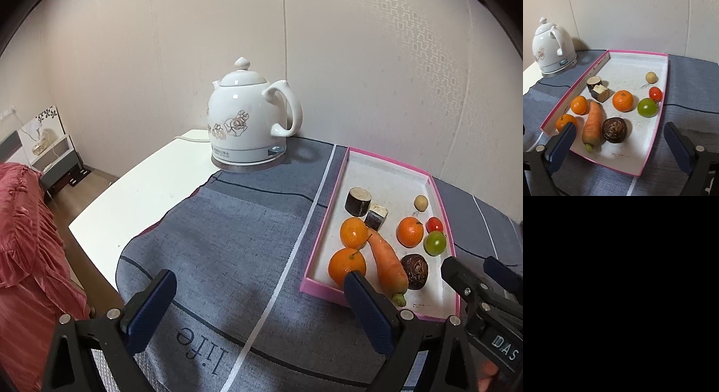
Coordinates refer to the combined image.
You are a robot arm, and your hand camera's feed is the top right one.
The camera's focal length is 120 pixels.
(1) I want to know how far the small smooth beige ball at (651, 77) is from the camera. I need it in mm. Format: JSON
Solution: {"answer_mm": 260}
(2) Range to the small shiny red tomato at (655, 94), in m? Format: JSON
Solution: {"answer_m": 0.219}
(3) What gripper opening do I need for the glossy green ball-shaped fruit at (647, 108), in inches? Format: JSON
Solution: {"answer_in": 1.4}
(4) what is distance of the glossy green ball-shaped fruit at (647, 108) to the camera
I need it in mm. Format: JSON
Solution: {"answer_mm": 192}
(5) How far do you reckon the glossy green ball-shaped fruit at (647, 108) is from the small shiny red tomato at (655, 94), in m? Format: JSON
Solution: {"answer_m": 0.041}
